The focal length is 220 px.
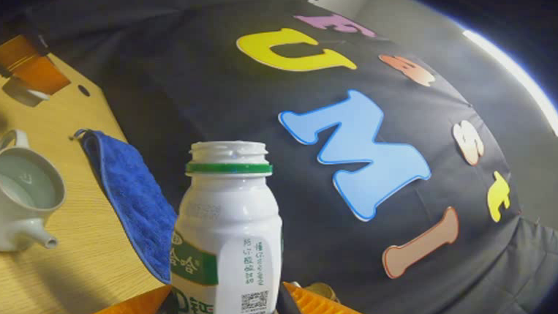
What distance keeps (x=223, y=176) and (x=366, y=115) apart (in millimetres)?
595

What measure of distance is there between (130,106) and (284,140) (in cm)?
44.0

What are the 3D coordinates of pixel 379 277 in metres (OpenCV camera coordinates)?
(0.316, 0.332, 0.476)

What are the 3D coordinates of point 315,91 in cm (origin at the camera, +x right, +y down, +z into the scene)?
(11.5, -21.5, 58.5)

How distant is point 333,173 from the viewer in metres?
0.521

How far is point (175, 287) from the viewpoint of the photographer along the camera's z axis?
87 millimetres

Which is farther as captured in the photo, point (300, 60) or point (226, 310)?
point (300, 60)

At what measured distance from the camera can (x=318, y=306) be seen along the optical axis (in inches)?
3.72

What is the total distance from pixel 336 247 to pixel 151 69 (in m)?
0.756

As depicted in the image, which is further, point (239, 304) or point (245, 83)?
point (245, 83)

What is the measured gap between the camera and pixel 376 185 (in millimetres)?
536

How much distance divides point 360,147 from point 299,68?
297mm

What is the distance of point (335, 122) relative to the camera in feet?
1.843

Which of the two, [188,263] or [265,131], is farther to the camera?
[265,131]

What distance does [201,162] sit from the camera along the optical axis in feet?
0.315

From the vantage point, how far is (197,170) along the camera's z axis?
3.69 inches

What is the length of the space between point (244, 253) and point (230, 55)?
2.147ft

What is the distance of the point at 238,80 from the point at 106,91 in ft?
1.343

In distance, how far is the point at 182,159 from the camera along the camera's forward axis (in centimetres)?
47.3

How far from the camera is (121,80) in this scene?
52.4 cm

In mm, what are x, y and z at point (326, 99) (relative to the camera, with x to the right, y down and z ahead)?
(141, -186, 578)
